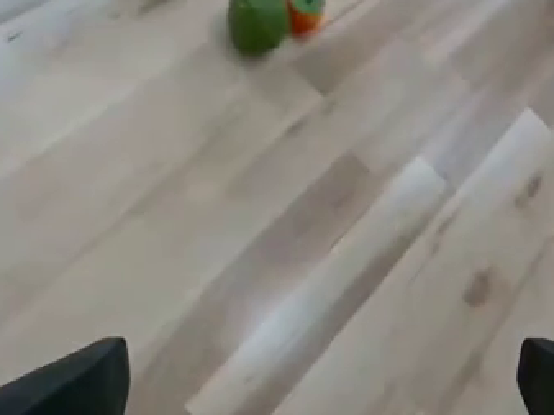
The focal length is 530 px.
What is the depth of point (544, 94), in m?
0.522
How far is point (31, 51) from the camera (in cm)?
35.7
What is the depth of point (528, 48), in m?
0.536
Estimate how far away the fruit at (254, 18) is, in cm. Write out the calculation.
True span ≈ 4.5 cm
Edges: (228, 18), (289, 18)
Apparent span = 289 - 228 = 61 px
Distance from the camera = focal length * true span / apparent span = 530 * 4.5 / 61 = 39.1 cm
